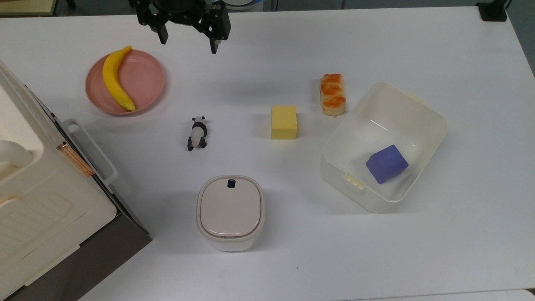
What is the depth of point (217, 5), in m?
0.576
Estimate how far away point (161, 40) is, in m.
0.662
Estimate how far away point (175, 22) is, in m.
0.611
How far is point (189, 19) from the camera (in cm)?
58.4
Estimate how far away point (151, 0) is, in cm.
58.6
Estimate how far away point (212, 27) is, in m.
0.629
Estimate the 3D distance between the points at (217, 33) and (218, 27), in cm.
2.2
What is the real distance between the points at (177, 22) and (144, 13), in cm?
5.4
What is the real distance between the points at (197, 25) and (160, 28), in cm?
8.5
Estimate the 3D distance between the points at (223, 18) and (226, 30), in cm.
2.8
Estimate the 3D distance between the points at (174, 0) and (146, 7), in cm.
8.6
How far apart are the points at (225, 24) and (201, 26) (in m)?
0.042
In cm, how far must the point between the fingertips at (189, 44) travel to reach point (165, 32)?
4.7
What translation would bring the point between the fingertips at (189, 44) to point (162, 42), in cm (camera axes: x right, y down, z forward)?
-4.8, -0.2, -0.6
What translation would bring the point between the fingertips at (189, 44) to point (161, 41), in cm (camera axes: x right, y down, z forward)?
-4.8, -0.3, -0.9
